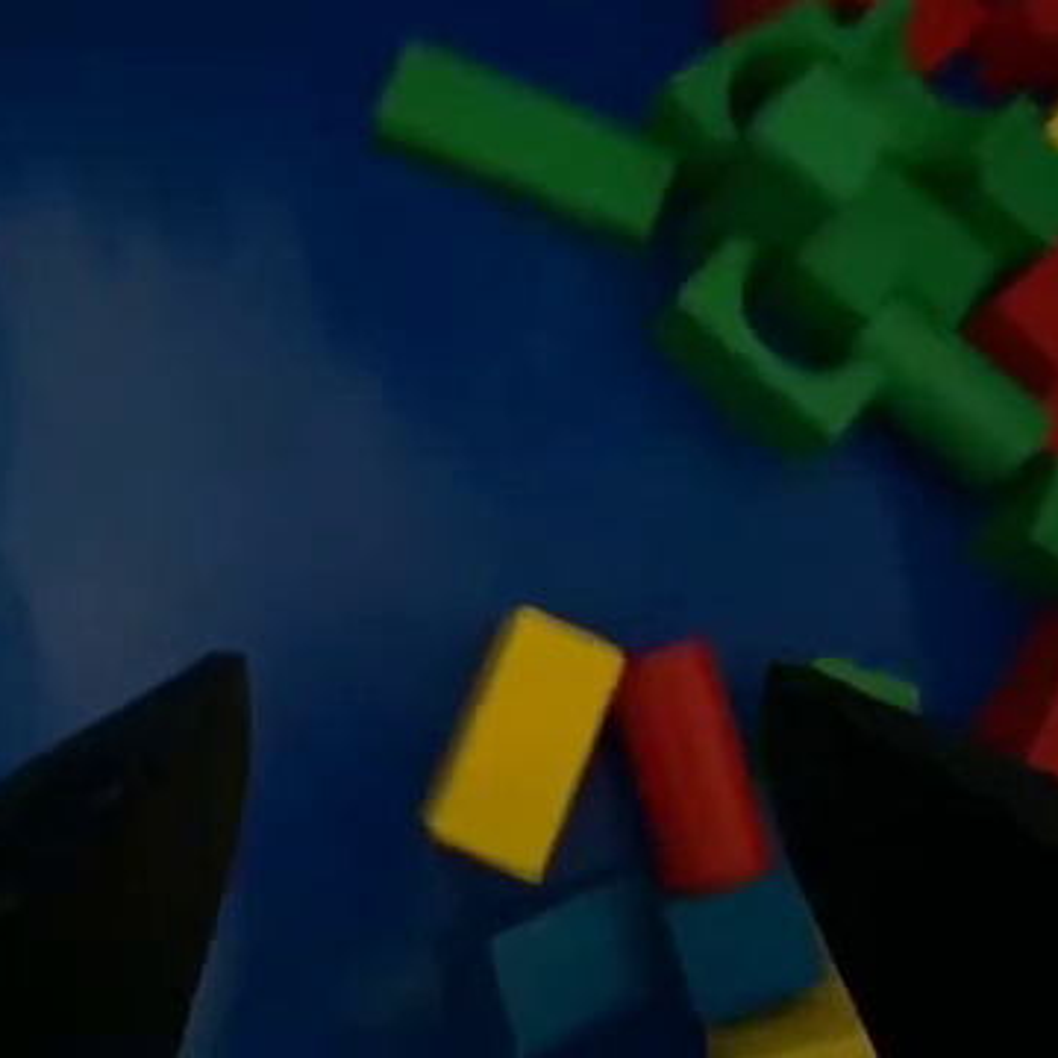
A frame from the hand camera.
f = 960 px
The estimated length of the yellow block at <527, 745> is 6.1cm.
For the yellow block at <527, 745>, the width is 3.2cm.
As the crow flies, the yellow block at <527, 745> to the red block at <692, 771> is 4.1cm.
